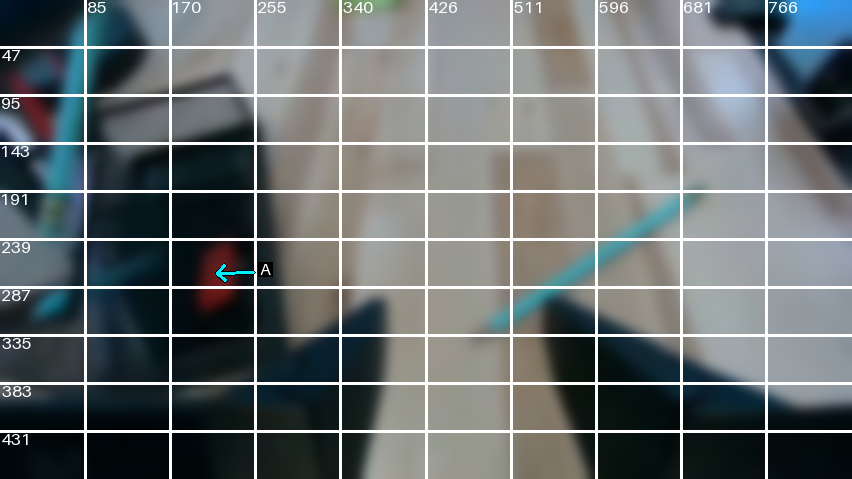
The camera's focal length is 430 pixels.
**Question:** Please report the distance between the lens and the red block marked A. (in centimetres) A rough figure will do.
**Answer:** Looks like 26 centimetres.

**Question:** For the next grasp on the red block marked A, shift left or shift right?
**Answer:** Going by the photo, left.

